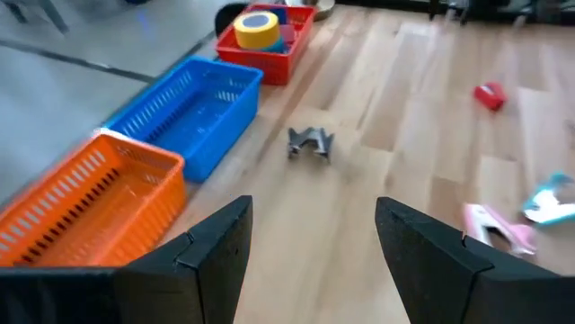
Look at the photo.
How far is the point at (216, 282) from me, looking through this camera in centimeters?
6.9 cm
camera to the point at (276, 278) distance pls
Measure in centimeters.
24.6 cm
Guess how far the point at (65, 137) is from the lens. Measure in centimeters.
173.1 cm
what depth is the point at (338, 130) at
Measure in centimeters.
35.7 cm
